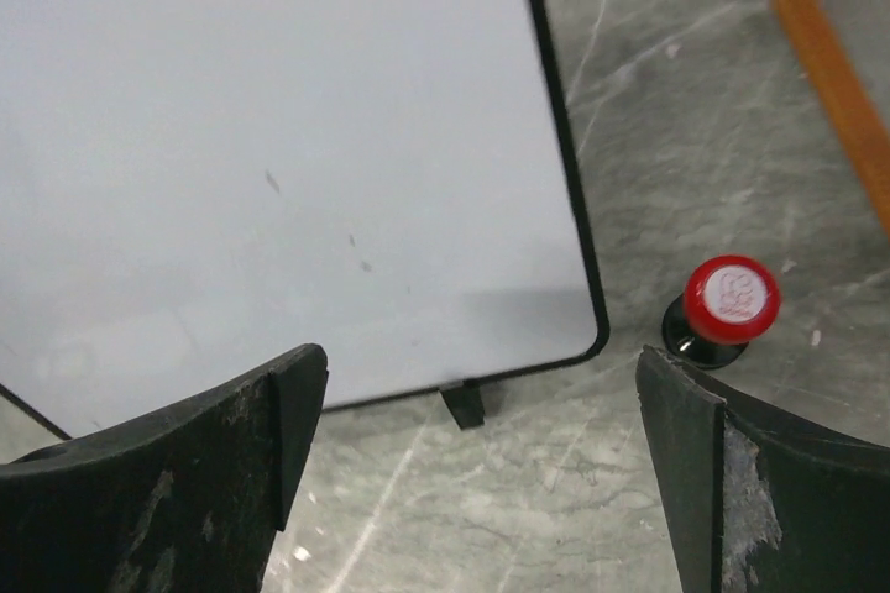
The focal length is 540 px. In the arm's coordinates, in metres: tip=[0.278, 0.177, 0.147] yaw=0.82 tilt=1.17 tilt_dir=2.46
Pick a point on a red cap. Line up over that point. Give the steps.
Red cap: pixel (729, 302)
Where the gripper would land: (541, 406)
Error right in the image ≈ 0.083 m
Error up in the image ≈ 0.031 m
Image right, in the arm's axes = (cos(yaw), sin(yaw)) = (cos(0.82), sin(0.82)) = (0.682, 0.731)
Image up, in the arm's axes = (-sin(yaw), cos(yaw)) = (-0.731, 0.682)
Move = error right · image right + error up · image up = 0.083 · (0.682, 0.731) + 0.031 · (-0.731, 0.682) = (0.034, 0.082) m
Goal = tip + move = (0.278, 0.177) + (0.034, 0.082) = (0.312, 0.259) m
Distance to move = √(0.034² + 0.082²) = 0.089 m
Lined up before the move (within 0.02 m)? 0.089 ≥ 0.02, so no
